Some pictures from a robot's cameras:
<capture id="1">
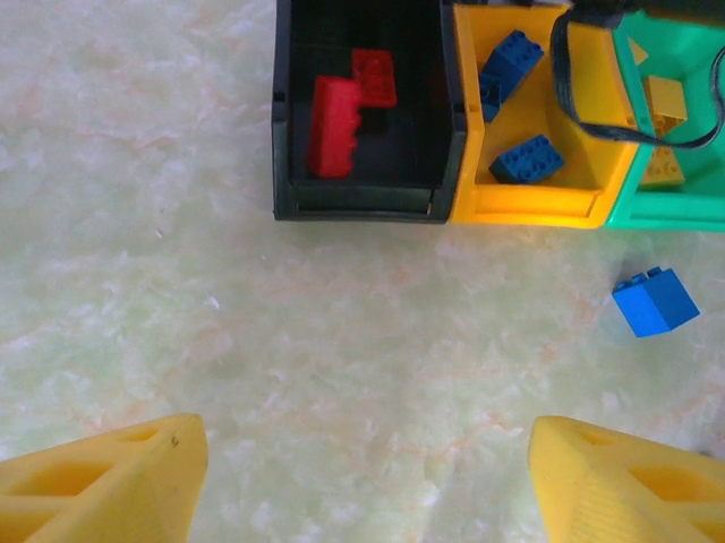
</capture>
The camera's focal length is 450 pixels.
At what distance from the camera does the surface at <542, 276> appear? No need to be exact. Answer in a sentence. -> Looking through the camera, the surface at <542, 276> is about 14in away.
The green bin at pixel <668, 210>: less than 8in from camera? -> no
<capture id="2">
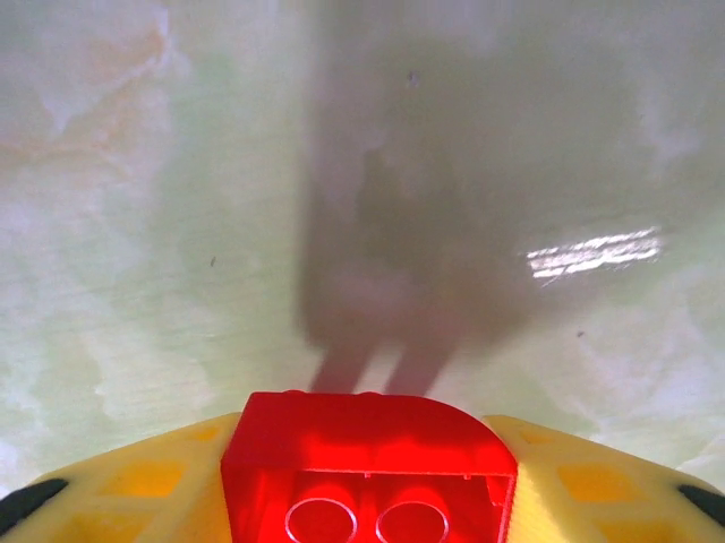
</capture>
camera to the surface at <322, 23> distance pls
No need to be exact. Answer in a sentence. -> Along the camera's viewing axis, the surface at <322, 23> is 3in out.
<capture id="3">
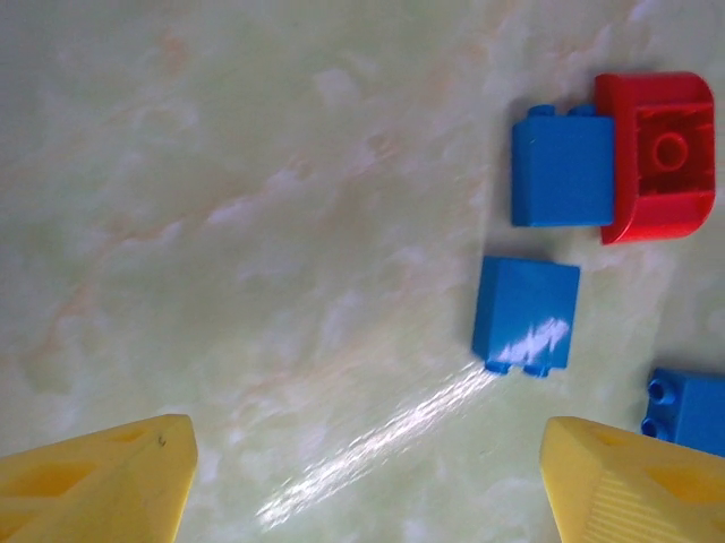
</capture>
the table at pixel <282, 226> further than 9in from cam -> no
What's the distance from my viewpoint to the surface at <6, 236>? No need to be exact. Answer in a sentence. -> Relative to the camera, the surface at <6, 236> sits at a depth of 6in.
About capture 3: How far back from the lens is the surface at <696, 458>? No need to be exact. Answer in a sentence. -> Along the camera's viewing axis, the surface at <696, 458> is 3in out.
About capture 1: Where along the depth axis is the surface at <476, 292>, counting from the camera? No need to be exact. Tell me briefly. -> From the lens, the surface at <476, 292> is about 13in away.
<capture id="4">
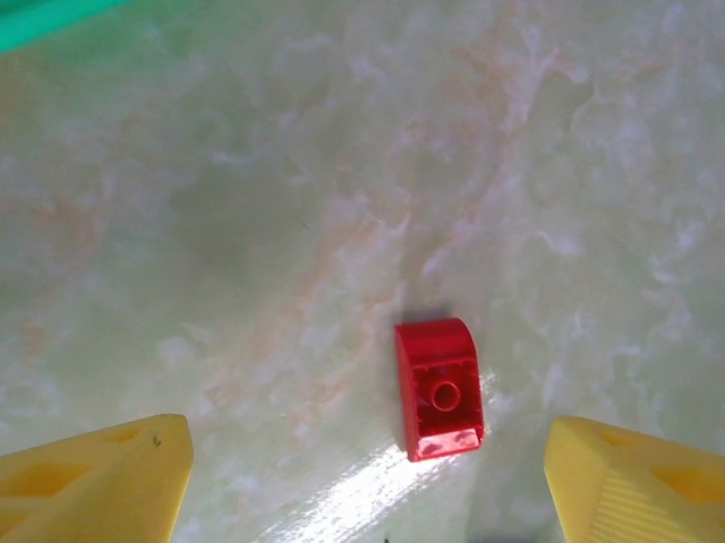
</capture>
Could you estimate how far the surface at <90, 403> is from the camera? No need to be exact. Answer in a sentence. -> The surface at <90, 403> has a depth from the camera of 7in.
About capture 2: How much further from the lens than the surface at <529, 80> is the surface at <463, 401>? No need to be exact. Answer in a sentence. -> The difference in camera distance, the surface at <463, 401> minus the surface at <529, 80>, is 1in.
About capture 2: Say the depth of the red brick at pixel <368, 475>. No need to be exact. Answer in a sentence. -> The camera's distance to the red brick at pixel <368, 475> comes out to 3in.
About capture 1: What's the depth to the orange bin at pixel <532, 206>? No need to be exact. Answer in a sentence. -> As far as I can tell, the orange bin at pixel <532, 206> is 12in from the camera.
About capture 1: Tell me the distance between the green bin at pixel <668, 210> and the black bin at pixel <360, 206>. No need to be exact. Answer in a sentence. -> As the crow flies, the green bin at pixel <668, 210> to the black bin at pixel <360, 206> is 9in.
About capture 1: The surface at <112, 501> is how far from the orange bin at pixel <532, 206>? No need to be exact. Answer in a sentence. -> The Euclidean distance from the orange bin at pixel <532, 206> to the surface at <112, 501> measures 12in.
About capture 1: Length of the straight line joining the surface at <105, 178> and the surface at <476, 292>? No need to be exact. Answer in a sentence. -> The distance of the surface at <105, 178> from the surface at <476, 292> is about 11in.
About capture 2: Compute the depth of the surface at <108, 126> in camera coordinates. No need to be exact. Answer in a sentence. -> Seen from the camera, the surface at <108, 126> lies at a depth of 3in.
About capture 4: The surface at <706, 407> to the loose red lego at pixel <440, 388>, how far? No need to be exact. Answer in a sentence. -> Going straight from the surface at <706, 407> to the loose red lego at pixel <440, 388> covers 7in.
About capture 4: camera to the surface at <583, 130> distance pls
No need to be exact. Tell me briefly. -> The surface at <583, 130> sits 9in from the camera.
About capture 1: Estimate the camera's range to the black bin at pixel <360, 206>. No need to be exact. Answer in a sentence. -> The z-distance from the camera to the black bin at pixel <360, 206> is 12in.
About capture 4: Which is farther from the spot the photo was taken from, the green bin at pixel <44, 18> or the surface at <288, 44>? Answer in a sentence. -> Between the green bin at pixel <44, 18> and the surface at <288, 44>, the greater distance from the camera belongs to the surface at <288, 44>.
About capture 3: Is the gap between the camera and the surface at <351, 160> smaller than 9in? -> yes
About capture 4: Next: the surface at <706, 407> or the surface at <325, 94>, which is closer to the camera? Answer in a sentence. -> Looking at the surface at <706, 407> and the surface at <325, 94>, what sits nearer the lens is the surface at <325, 94>.
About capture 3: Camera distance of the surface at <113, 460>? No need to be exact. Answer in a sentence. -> Relative to the camera, the surface at <113, 460> sits at a depth of 3in.
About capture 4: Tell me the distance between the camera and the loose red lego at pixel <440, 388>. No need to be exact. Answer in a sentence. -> As far as I can tell, the loose red lego at pixel <440, 388> is 8in from the camera.
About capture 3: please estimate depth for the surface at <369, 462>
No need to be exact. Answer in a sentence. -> The range from the camera to the surface at <369, 462> is 7in.
